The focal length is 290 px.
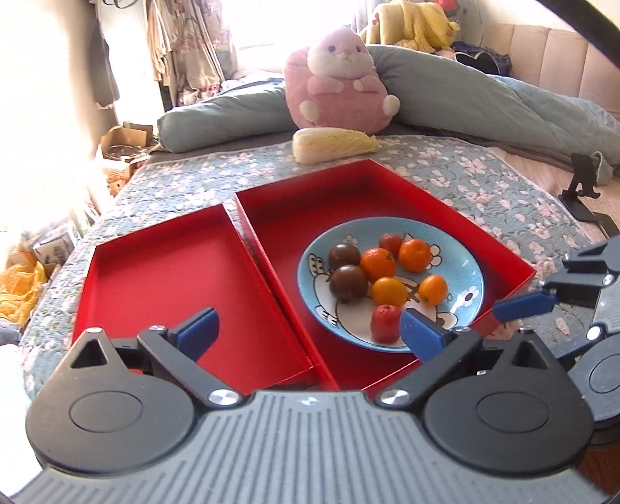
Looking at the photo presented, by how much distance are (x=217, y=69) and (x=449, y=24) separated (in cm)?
177.4

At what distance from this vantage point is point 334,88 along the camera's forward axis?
70.8cm

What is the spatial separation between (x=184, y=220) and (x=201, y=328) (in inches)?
14.16

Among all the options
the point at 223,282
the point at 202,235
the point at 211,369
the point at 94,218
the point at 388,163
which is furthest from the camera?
the point at 94,218

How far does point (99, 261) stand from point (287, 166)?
0.45 meters

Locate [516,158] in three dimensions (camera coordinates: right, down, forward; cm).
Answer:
(59.0, -24.4, 65.0)

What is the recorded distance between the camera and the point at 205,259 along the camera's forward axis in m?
0.39

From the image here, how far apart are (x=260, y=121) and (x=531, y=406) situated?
92.2 centimetres

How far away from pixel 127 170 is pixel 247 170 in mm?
1519

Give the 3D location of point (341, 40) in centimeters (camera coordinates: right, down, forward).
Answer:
(8.7, -56.2, 65.3)

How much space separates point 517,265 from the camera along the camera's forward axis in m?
0.25

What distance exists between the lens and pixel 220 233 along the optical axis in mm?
438

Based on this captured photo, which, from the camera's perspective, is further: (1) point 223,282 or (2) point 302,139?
(2) point 302,139

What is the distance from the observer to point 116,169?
1569mm

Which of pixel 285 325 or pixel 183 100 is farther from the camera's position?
pixel 183 100

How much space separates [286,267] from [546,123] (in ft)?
3.01

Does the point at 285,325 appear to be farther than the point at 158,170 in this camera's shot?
No

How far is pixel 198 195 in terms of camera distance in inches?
22.27

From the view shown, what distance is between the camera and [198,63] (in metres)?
1.92

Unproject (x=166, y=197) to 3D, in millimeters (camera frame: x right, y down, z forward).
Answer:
(-316, -102, 575)

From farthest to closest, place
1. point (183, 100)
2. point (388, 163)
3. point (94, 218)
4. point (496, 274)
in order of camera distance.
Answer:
point (183, 100)
point (94, 218)
point (388, 163)
point (496, 274)

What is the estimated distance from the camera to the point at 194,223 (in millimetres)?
447

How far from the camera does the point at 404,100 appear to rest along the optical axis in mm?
812
